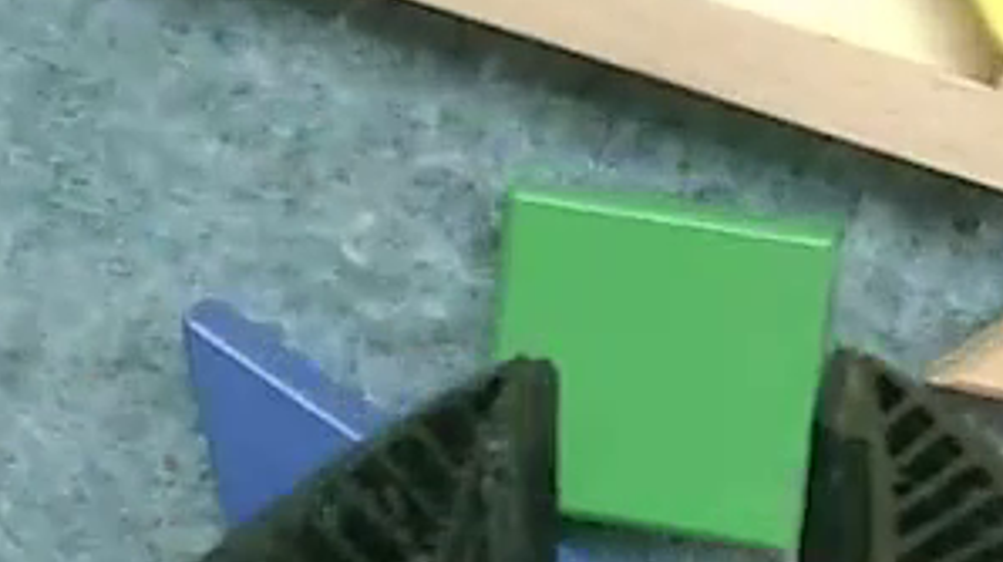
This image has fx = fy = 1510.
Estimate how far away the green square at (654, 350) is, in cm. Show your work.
Physical size ≈ 3.4 cm
Endpoints: (628, 525), (678, 202)
Size in the image = √((678 - 628)² + (525 - 202)²) = 327 px
Distance = focal length × physical size / size in the image = 1510 × 3.4 / 327 = 15.7 cm
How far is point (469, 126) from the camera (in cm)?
17.0
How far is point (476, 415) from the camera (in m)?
0.116
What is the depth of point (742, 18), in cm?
15.7
